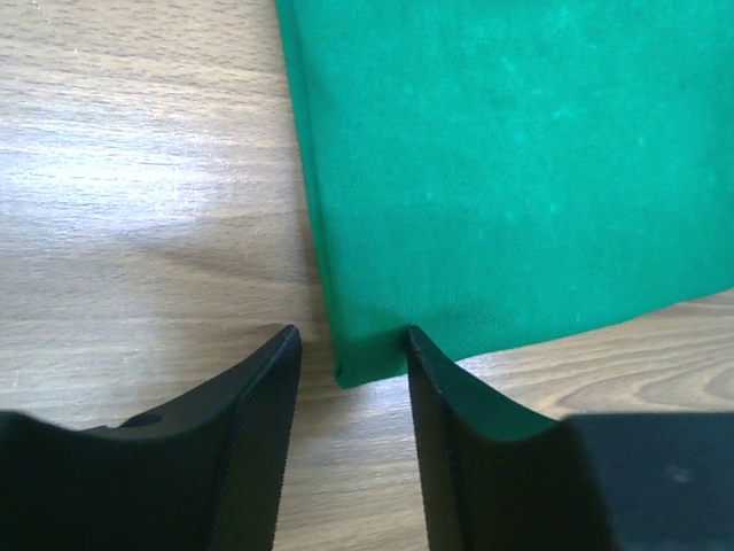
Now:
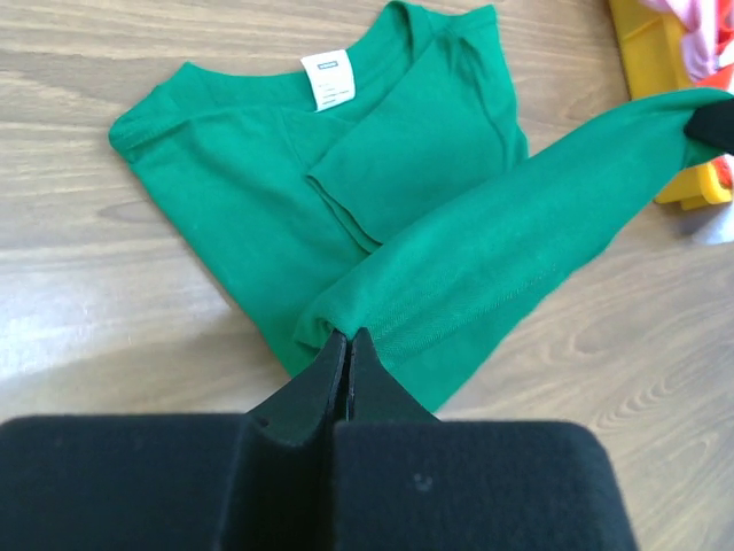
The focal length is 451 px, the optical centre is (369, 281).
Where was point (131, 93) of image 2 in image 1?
out of view
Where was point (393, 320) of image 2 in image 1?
moved
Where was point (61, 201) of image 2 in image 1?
out of view
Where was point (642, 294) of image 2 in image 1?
out of view
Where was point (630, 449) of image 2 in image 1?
out of view
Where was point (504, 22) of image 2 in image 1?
out of view
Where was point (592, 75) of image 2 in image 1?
out of view
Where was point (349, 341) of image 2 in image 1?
on the gripper
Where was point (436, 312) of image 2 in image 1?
moved
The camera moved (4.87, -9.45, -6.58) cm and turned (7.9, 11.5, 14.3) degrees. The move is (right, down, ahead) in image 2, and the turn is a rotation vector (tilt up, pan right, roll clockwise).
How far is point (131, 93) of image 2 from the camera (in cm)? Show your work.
Match in image 1: out of view, so can't triangulate
Estimated depth ~ 22.7 cm
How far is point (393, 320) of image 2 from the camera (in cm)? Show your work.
Match in image 1: it moved, so can't triangulate
Estimated depth ~ 15.5 cm
